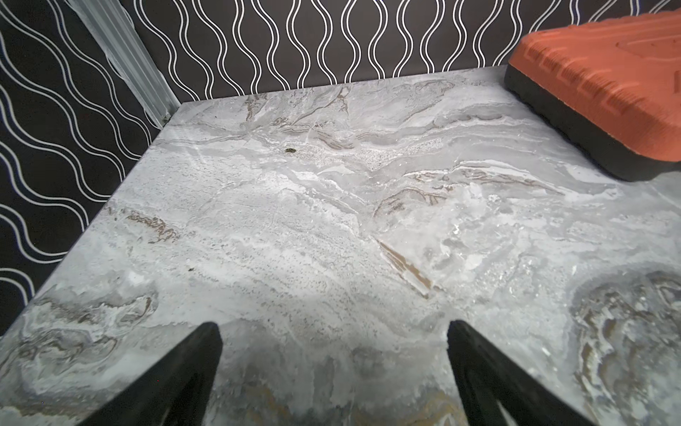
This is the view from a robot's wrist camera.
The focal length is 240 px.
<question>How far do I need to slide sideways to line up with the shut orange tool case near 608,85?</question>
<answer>Roughly 22.5 centimetres to the right.</answer>
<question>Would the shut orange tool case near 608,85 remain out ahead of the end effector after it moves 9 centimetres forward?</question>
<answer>yes</answer>
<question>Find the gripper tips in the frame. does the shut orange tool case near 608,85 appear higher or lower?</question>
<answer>In the frame, the shut orange tool case near 608,85 appears higher than the gripper tips.</answer>
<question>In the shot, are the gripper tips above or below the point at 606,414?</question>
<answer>The gripper tips appear above the point at 606,414 in the shot.</answer>
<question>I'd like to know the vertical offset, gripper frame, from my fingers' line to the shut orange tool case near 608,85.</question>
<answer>8.0 centimetres up in the wrist view.</answer>
